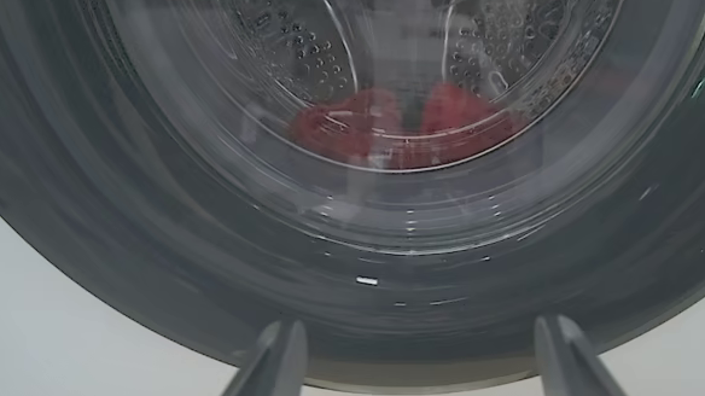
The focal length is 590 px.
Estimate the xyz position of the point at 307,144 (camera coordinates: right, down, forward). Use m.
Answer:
(-0.026, -0.031, 0.362)

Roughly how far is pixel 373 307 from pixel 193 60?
167mm

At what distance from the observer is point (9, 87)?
28.3 cm

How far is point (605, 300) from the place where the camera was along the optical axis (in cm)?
31.5

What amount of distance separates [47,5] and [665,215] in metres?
0.317

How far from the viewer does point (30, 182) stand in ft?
0.983

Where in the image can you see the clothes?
(412,128)

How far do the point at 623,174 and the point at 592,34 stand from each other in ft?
0.269

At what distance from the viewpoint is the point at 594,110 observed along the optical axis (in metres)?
0.331

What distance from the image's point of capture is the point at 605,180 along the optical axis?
0.320 metres

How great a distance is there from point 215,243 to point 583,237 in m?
0.204

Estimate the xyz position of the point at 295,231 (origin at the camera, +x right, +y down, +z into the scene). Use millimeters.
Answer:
(-32, 20, 345)

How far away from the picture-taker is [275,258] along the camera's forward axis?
33.7 centimetres

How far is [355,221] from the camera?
0.358 meters

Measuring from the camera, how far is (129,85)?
318mm
